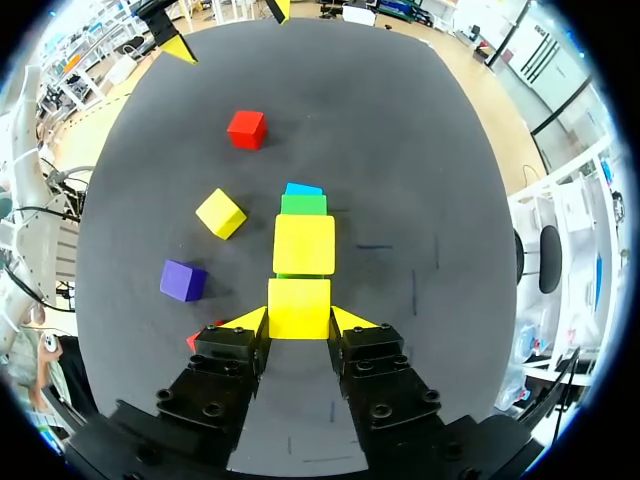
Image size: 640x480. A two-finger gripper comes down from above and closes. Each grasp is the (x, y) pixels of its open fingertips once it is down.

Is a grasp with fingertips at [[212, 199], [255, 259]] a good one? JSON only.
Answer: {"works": false, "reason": "blocked"}

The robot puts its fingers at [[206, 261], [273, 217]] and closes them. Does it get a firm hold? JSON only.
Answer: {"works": false, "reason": "slips"}

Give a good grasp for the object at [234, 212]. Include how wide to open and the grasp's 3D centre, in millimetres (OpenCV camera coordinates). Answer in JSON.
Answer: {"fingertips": [[206, 237], [241, 197]], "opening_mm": 50, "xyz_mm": [-78, -15, 189]}

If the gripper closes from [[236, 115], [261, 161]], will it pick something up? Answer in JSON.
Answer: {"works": true}

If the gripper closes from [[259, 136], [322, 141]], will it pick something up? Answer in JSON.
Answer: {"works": false, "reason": "finger_hits_object"}

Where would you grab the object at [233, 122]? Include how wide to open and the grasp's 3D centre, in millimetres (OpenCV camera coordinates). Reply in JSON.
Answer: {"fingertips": [[224, 148], [275, 123]], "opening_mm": 63, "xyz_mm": [-62, -108, 209]}

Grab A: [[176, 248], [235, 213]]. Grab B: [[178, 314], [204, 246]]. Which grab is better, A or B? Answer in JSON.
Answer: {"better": "B", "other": "misses"}

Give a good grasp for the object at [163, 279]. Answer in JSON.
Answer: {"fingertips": [[163, 295], [217, 262]]}

